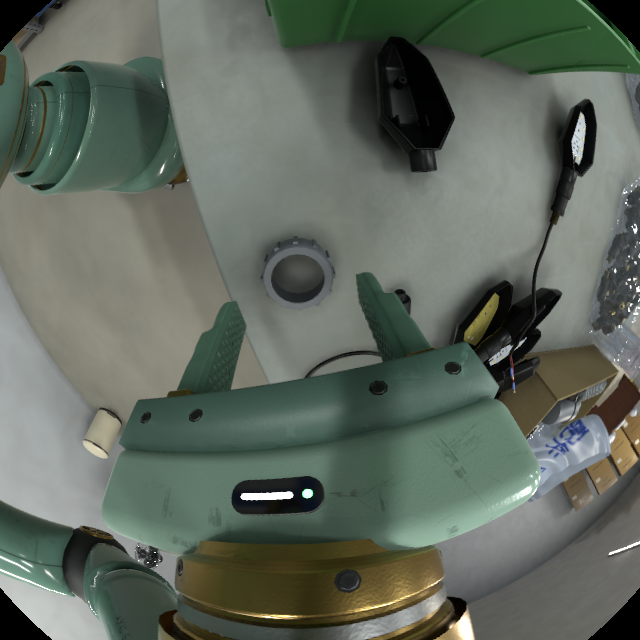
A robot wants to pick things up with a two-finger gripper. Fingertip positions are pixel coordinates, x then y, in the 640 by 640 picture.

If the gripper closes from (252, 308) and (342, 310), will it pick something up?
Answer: No

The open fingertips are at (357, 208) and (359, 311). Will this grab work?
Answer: No

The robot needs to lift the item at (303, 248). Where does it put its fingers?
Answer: [[249, 271], [346, 271]]

